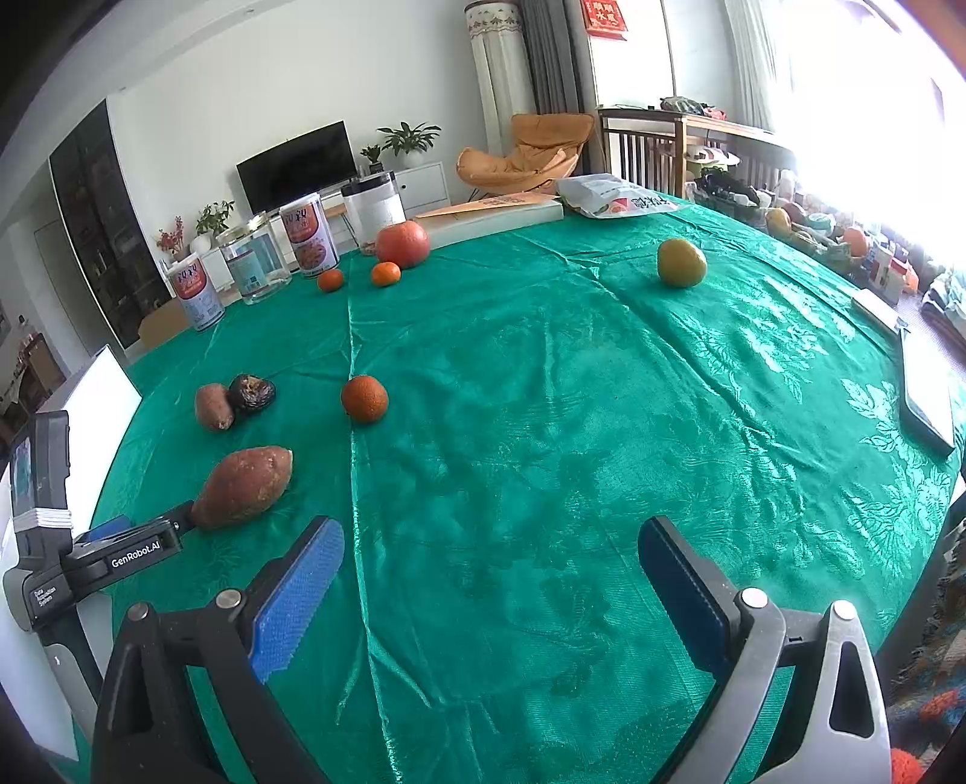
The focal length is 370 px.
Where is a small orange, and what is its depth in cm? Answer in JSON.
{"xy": [363, 395], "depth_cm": 22.5}
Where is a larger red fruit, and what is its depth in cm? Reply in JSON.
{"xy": [404, 243], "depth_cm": 39.6}
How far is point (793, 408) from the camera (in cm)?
18.8
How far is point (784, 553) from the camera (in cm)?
13.0
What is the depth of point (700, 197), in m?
0.650
